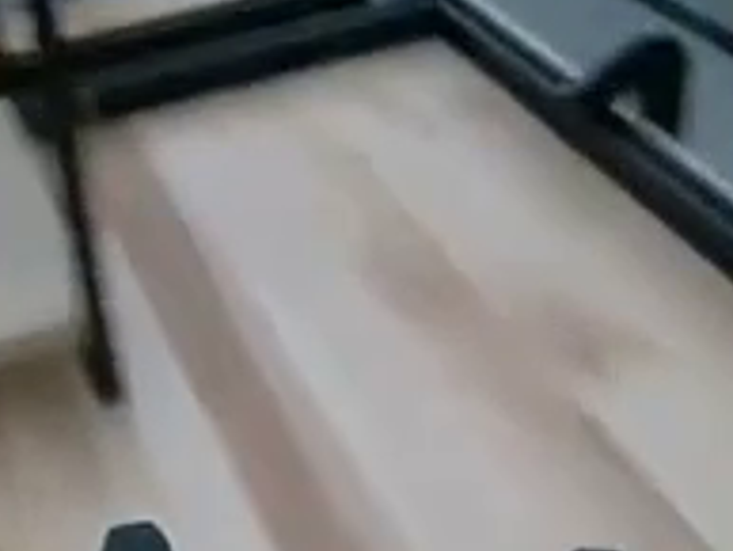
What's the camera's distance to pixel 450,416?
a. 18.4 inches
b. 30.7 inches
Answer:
a.
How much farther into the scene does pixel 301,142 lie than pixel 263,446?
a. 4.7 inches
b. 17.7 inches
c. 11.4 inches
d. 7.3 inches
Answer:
d.
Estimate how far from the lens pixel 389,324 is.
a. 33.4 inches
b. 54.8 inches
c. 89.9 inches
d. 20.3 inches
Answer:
d.
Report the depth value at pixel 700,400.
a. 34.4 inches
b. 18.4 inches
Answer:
b.
